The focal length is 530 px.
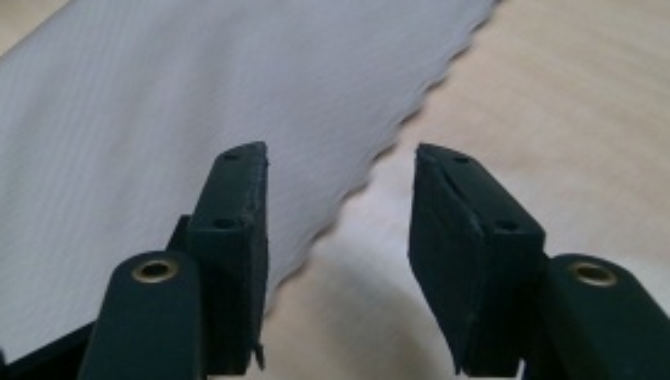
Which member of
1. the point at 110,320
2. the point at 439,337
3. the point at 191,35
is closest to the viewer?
the point at 110,320

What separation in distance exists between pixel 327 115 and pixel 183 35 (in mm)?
60

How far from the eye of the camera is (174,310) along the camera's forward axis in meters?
0.06

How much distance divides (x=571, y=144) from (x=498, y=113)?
0.067ft

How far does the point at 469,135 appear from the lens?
14.7 centimetres

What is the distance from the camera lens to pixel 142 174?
0.15 metres

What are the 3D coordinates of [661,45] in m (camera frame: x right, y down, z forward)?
(0.094, -0.042, 0.159)

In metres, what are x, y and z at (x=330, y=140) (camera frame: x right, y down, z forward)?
(-0.002, -0.014, 0.149)

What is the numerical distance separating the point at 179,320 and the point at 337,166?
0.293ft

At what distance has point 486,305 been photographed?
0.08 m

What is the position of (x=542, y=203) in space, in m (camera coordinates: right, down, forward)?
(0.051, 0.003, 0.136)

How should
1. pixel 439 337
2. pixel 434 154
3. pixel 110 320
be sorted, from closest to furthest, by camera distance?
pixel 110 320, pixel 434 154, pixel 439 337

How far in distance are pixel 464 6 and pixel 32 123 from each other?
0.14 meters

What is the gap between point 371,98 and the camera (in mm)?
155

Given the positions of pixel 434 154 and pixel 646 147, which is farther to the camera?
pixel 646 147

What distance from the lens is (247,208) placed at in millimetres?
77

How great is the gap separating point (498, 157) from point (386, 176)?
3.0 centimetres

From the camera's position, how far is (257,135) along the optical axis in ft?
0.50

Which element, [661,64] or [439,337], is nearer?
[439,337]

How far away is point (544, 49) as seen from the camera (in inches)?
6.31

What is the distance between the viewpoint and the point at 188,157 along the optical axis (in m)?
0.15

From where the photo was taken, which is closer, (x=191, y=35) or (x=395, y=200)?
(x=395, y=200)
